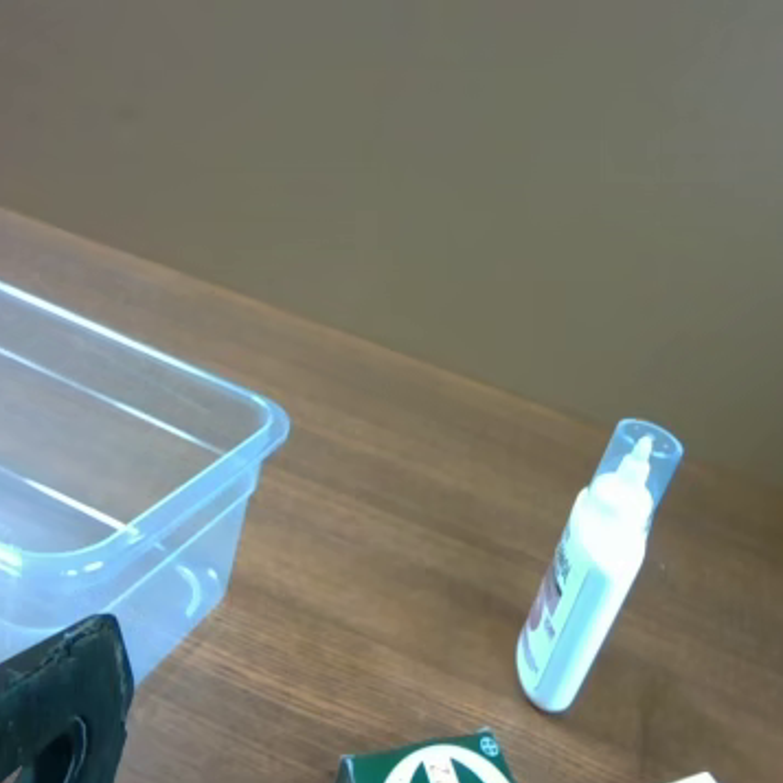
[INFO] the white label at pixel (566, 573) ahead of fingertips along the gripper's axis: 7.1 inches
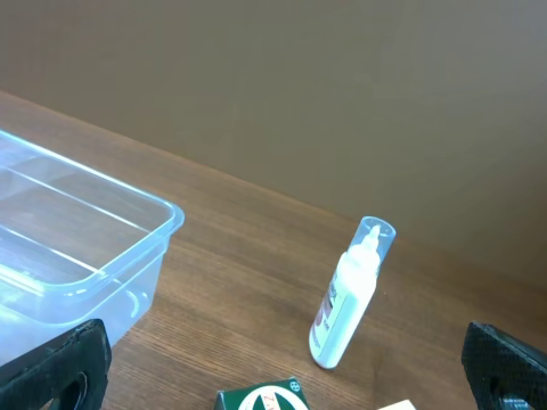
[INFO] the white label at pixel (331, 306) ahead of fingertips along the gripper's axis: 7.1 inches
